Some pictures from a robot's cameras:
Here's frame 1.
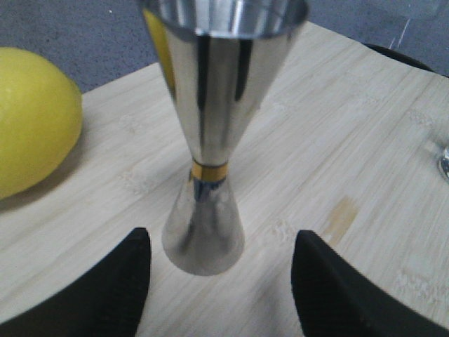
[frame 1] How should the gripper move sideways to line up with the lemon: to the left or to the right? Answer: Left
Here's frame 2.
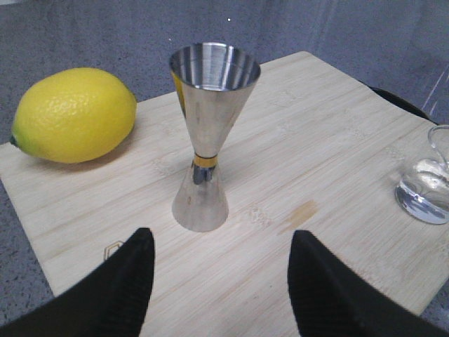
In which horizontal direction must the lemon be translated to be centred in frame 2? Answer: Right
